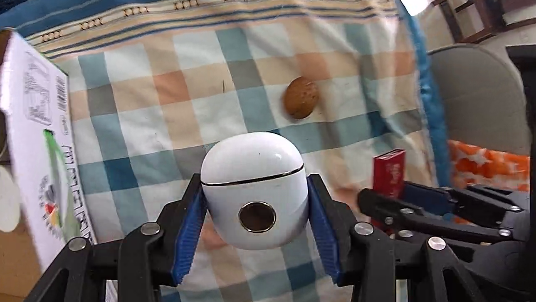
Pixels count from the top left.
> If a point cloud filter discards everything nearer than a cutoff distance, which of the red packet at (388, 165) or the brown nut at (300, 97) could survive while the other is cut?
the brown nut
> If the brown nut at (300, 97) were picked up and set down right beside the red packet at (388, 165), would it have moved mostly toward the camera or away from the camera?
toward the camera
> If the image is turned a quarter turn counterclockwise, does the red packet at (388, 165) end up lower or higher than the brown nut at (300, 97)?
higher
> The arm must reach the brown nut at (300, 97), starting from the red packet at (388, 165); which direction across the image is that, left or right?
left
